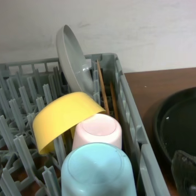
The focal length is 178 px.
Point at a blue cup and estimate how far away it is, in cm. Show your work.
Position in the image: (96, 171)
Opposite edges: (61, 169), (131, 169)
Span in the image = 131 - 61 = 70 px
Real span ≈ 5.4 cm
Depth = focal length * real span / span in the image = 178 * 5.4 / 70 = 13.7 cm
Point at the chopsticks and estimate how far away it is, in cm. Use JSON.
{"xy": [103, 88], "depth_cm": 45.1}
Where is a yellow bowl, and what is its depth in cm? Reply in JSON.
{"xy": [61, 116], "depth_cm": 22.4}
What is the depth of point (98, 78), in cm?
51.0
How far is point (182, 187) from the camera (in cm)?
8.6
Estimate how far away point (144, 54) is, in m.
0.583
